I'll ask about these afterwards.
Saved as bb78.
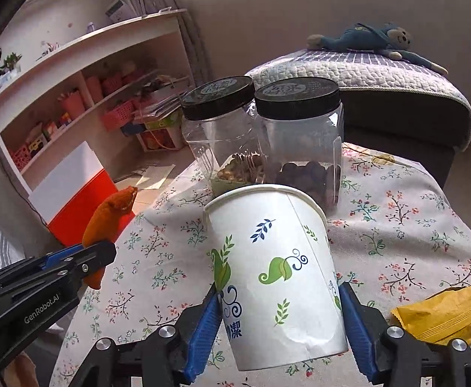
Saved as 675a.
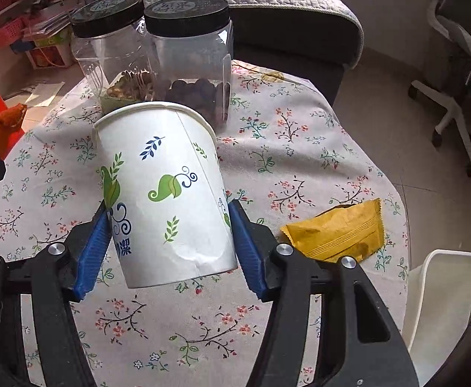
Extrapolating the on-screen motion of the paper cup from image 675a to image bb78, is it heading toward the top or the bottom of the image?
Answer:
The bottom
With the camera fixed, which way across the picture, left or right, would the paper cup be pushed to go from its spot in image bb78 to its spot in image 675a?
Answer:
Left
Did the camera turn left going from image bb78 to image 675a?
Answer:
No
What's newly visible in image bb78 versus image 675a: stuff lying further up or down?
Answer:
Up
